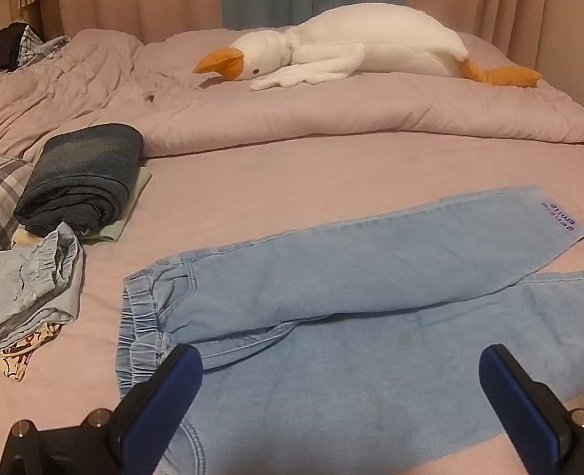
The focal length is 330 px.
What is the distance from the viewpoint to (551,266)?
1.148ft

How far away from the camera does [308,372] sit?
11.69 inches

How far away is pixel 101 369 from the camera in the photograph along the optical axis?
0.306m

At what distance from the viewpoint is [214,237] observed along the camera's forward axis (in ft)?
1.462

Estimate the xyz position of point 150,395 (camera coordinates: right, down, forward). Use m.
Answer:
(-0.041, 0.042, 0.080)

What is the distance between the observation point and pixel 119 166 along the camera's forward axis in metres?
0.471

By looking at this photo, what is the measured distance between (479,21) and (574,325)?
1.419 meters

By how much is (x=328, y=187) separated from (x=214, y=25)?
1050 mm

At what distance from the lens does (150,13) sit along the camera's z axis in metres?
1.005

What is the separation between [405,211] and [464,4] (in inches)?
49.03

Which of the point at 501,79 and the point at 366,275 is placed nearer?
the point at 366,275

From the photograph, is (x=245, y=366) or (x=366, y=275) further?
(x=366, y=275)

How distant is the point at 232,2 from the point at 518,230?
1.250 m

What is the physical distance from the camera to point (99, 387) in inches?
11.38

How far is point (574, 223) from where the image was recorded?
15.54 inches

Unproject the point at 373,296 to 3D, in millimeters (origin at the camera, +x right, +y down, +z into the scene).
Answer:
(84, 62, 336)

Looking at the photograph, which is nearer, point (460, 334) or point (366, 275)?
point (460, 334)
